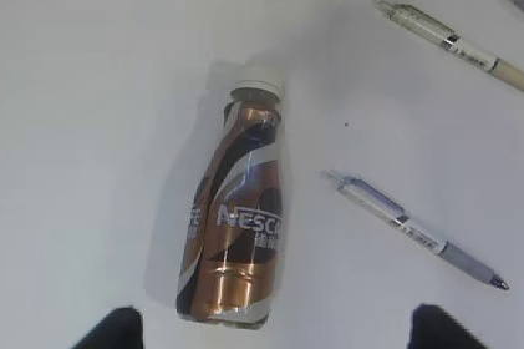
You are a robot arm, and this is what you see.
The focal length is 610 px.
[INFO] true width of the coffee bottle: 0.055 m
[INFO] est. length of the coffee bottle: 0.145 m
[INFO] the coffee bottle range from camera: 0.356 m
